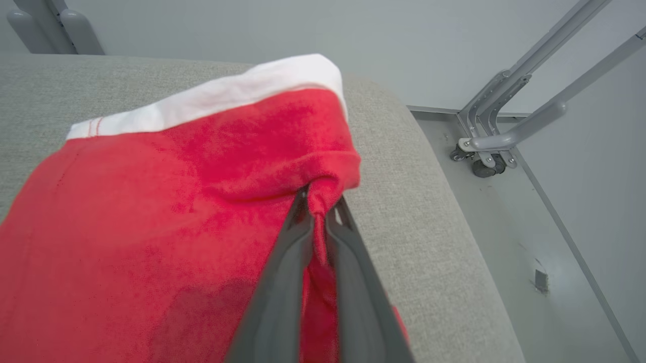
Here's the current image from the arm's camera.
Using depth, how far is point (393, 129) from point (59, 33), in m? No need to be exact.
0.57 m
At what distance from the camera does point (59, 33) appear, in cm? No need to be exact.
38 cm
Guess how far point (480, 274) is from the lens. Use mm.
180 mm
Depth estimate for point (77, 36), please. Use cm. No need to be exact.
40 cm
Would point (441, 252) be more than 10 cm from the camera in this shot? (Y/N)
Y
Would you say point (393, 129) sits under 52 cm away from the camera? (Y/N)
Y
